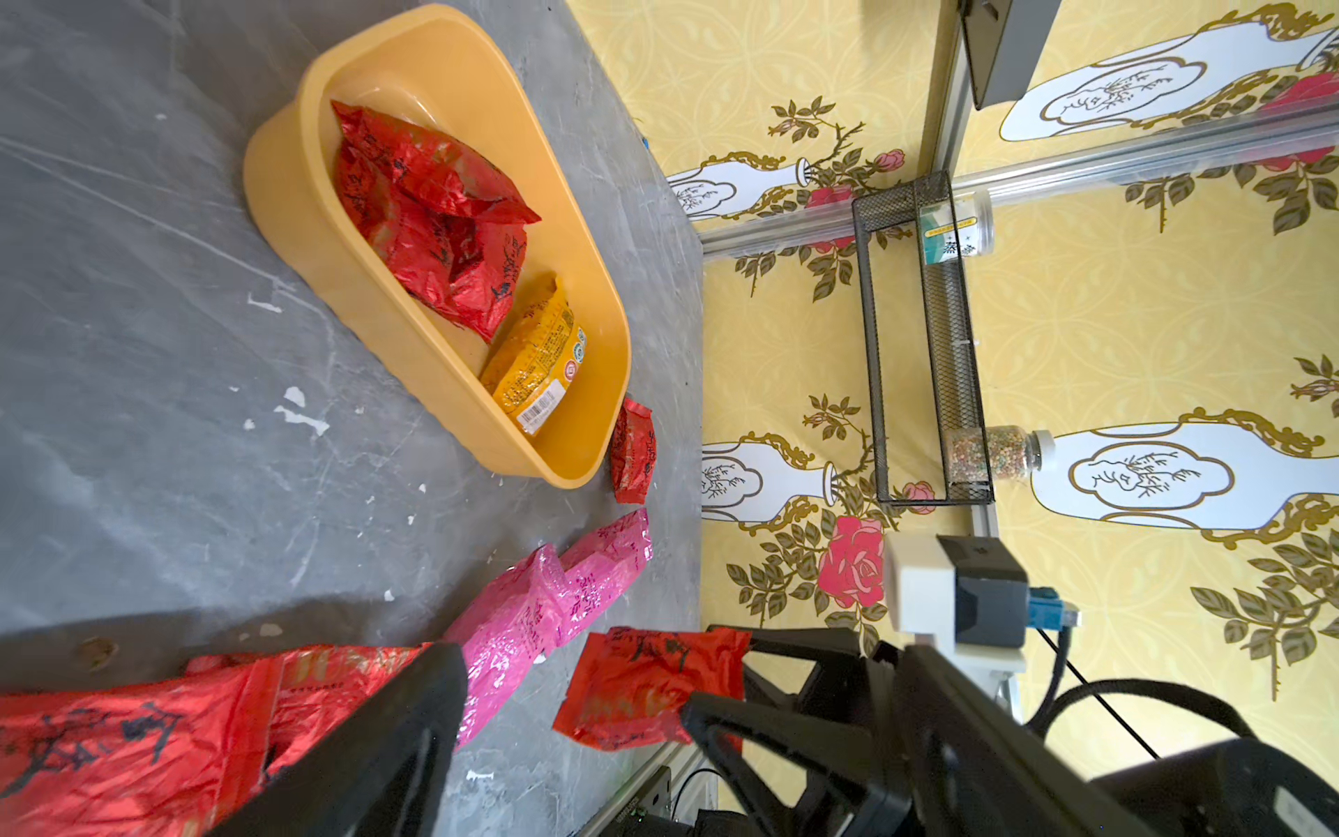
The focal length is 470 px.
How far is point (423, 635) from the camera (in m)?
0.269
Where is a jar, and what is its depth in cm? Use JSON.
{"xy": [1020, 448], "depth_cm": 55.9}
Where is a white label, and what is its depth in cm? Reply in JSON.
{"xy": [537, 413], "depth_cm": 33.8}
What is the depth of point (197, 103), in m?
0.189
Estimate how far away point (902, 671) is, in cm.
9.0
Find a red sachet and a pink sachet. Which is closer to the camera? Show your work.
Red sachet: at (639, 672), depth ≈ 23.1 cm
Pink sachet: at (541, 602), depth ≈ 30.8 cm
Compare the depths: 23.1 < 30.8
Answer: red sachet
